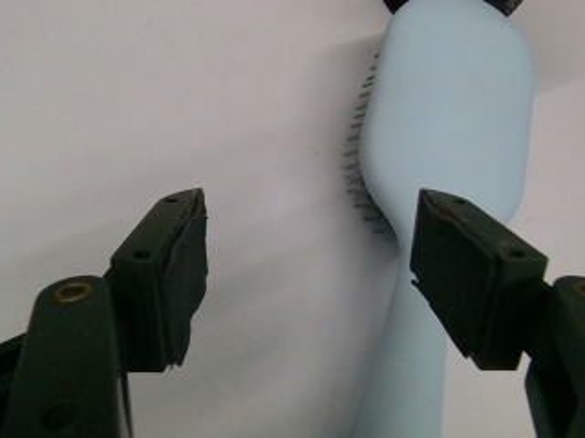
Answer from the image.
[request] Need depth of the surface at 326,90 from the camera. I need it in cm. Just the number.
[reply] 20.1
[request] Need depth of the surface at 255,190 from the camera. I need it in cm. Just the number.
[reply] 17.3
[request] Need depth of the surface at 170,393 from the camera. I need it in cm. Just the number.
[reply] 13.9
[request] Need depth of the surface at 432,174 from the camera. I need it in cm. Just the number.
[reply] 15.1
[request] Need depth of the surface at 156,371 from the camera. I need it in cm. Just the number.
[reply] 7.7
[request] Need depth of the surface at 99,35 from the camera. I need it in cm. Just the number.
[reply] 18.4
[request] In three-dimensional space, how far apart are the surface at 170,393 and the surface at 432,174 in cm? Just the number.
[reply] 12.4
